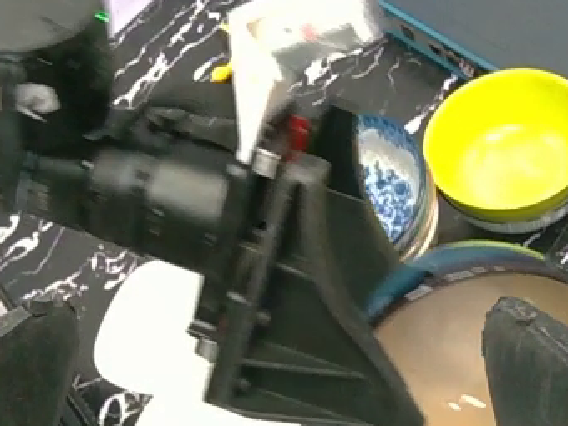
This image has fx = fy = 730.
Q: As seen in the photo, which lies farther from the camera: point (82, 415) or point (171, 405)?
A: Point (82, 415).
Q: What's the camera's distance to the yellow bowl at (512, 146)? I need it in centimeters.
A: Approximately 51.2 cm.
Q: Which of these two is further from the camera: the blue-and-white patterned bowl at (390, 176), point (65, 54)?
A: The blue-and-white patterned bowl at (390, 176).
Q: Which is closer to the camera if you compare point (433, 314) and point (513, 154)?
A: Point (433, 314).
